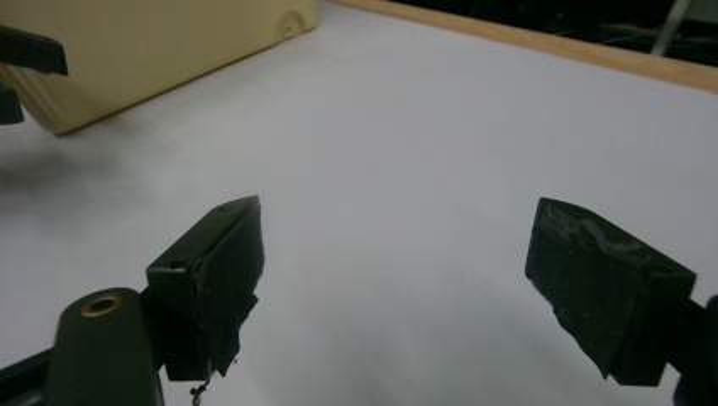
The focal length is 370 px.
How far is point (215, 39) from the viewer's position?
0.41 meters

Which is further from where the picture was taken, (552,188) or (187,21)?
(187,21)

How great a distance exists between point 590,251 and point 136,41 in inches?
16.29

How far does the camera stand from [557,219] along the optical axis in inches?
3.39

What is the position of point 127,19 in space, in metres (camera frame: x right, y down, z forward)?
(-0.212, -0.169, 0.336)

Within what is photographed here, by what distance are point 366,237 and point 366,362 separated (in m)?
0.08

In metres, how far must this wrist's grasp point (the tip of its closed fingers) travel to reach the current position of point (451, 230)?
0.13

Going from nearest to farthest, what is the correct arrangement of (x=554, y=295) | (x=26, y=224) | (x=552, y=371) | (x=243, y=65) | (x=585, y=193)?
(x=554, y=295)
(x=552, y=371)
(x=585, y=193)
(x=26, y=224)
(x=243, y=65)

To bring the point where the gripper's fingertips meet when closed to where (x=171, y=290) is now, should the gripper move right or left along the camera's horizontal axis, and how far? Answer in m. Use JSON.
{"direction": "left", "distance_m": 0.042}

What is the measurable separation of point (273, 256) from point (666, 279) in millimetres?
197

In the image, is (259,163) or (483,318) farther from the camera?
(259,163)

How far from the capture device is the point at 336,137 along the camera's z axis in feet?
1.02

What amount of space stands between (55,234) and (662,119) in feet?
1.53

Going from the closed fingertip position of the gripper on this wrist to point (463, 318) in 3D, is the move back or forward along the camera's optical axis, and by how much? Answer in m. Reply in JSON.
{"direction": "forward", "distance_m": 0.075}

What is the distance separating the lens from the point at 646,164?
0.25 m

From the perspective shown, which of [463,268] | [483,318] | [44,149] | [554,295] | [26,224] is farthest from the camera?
[44,149]

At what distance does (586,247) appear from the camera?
0.252 ft

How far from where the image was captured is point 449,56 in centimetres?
39.9

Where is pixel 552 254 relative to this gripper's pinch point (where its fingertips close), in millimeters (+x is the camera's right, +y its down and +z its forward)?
(38, 6, -24)

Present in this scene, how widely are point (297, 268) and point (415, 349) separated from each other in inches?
3.27

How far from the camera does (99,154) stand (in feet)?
1.07

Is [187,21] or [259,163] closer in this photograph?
[259,163]

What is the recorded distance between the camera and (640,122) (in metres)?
0.29

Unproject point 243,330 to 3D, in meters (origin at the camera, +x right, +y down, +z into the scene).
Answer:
(-0.061, 0.068, 0.194)

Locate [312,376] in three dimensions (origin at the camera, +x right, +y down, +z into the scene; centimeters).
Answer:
(-2.2, 8.3, 17.5)

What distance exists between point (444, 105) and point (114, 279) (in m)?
0.28

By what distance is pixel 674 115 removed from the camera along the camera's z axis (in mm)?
289
